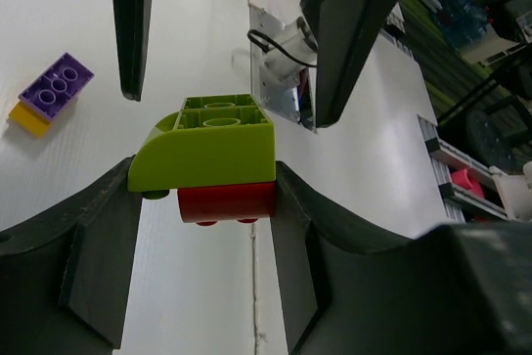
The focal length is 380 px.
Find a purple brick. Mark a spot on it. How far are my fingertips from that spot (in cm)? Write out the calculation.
Where the fingertips would meet: at (205, 169), depth ≈ 14.9 cm
Purple brick: at (66, 77), depth ≈ 34.3 cm
Forward = object depth - fingertip depth = 34.3 - 14.9 = 19.4 cm
Right of the fingertips ≈ -13.4 cm
Down from the fingertips ≈ -5.8 cm
Distance = √(forward² + right² + down²) = √(19.4² + (-13.4)² + (-5.8)²) = 24.3 cm
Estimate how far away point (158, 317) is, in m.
0.332
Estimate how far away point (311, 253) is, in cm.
8.1
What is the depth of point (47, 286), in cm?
6.8
